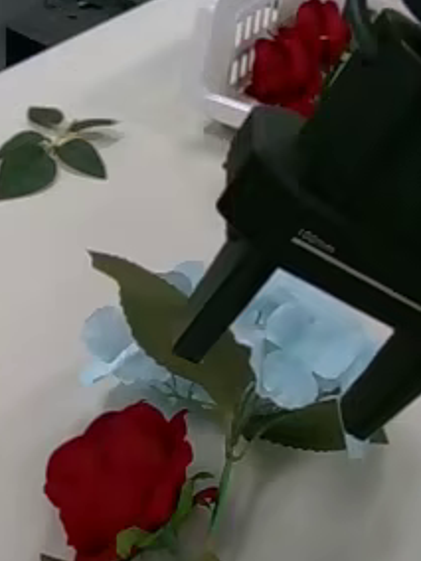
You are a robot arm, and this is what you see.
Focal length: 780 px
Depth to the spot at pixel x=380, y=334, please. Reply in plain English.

About 22.4in from the camera.

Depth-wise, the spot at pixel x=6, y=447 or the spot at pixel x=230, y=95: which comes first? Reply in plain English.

the spot at pixel x=6, y=447

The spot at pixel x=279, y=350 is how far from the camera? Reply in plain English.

About 14.8in.

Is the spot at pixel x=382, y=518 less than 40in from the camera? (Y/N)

Y

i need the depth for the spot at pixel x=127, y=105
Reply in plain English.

About 31.1in.

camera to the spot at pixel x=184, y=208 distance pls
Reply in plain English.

26.0in.

